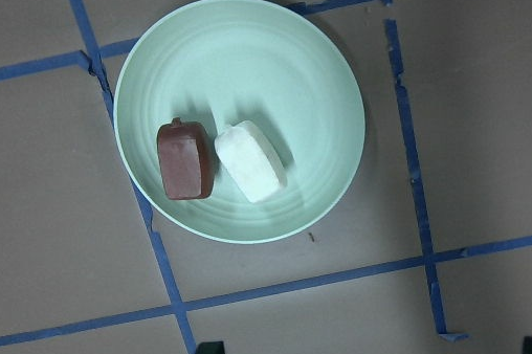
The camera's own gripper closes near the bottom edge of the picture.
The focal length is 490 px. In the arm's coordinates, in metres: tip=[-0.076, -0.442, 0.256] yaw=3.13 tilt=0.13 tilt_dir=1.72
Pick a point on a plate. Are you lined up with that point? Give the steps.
Plate: pixel (226, 61)
Where the gripper would land: (342, 174)
Offset right in the picture ≈ -0.092 m
Offset up in the picture ≈ 0.093 m
Picture right, in the arm's axes = (cos(yaw), sin(yaw)) = (cos(3.13), sin(3.13)) = (-1.000, 0.012)
Picture up, in the arm's axes = (-sin(yaw), cos(yaw)) = (-0.012, -1.000)
Move = offset right × picture right + offset up × picture up = -0.092 × (-1.000, 0.012) + 0.093 × (-0.012, -1.000) = (0.091, -0.094) m
Goal = tip + move = (-0.076, -0.442) + (0.091, -0.094) = (0.015, -0.536) m
Distance to move = √(0.091² + (-0.094)²) = 0.131 m
Lined up (within 0.02 m)? 0.131 ≥ 0.02, so no
